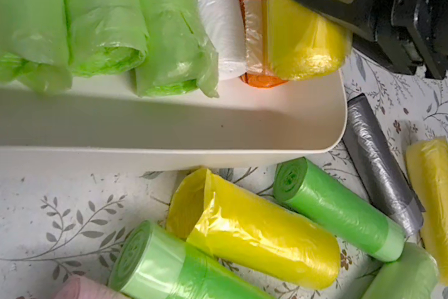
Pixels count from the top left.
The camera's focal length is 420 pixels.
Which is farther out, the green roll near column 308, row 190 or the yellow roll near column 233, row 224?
It's the green roll.
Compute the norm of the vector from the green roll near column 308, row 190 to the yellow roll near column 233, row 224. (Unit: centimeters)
roughly 9.2 centimeters
